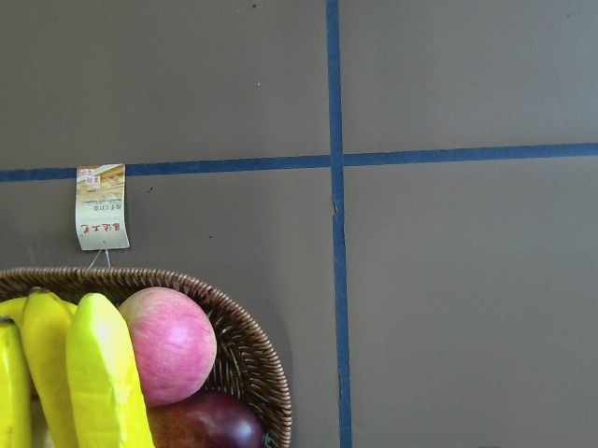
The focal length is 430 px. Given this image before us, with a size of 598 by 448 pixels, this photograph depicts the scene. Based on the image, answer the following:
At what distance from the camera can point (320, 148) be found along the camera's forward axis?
0.358 m

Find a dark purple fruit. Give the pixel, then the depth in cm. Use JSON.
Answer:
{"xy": [210, 425], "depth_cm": 31.4}

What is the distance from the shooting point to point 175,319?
0.296 metres

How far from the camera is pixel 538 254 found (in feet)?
1.160

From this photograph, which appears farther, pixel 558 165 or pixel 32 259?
pixel 32 259

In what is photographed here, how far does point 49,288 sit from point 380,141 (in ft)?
0.947

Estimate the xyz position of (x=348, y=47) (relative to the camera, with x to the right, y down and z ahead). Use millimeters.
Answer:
(40, -143, 353)

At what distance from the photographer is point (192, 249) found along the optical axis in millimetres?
368

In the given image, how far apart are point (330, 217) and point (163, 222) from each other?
0.141 m

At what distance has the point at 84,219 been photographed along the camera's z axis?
1.189 feet

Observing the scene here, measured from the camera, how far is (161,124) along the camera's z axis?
0.365m

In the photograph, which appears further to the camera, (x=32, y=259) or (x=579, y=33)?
(x=32, y=259)

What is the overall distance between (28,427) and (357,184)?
0.956ft

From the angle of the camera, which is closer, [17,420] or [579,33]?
[17,420]

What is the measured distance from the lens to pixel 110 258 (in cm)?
37.2

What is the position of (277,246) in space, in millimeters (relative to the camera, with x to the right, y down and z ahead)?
(-20, 20, 365)

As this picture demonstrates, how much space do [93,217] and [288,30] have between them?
225 millimetres

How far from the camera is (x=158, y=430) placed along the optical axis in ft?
1.037
